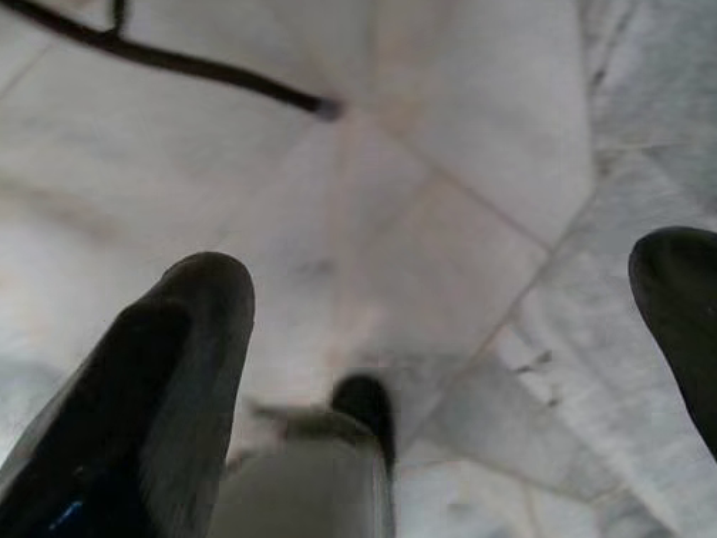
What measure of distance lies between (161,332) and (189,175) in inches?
24.82

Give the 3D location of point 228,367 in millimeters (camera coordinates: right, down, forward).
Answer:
(-20, 15, 88)

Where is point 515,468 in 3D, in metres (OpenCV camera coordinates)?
(0.168, 0.214, 0.616)

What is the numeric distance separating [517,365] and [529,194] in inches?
7.54

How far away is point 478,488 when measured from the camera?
2.022ft

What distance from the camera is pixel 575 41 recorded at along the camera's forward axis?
26.26 inches

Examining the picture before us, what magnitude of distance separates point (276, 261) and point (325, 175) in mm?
111

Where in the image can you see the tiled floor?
(465, 125)

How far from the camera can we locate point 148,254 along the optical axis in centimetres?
65.9

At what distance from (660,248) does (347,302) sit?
554mm

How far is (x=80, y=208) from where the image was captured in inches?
26.35

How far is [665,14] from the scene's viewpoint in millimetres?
674

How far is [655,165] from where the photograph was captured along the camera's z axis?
25.31 inches

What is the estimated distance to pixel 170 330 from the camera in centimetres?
6.9

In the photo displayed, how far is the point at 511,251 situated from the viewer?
0.638 metres

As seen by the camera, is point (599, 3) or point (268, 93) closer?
point (268, 93)
